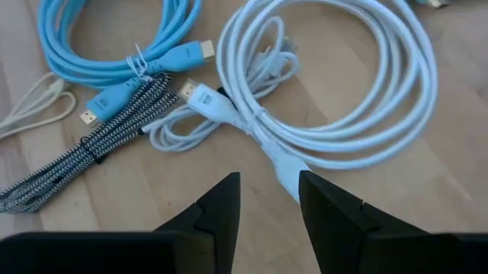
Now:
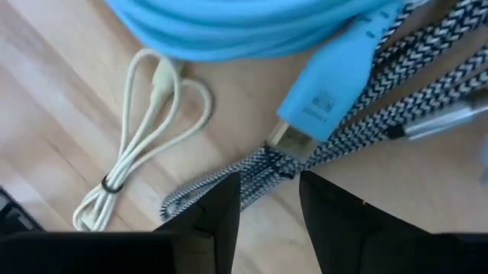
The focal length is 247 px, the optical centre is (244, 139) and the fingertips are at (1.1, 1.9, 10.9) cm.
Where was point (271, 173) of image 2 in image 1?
[84, 156]
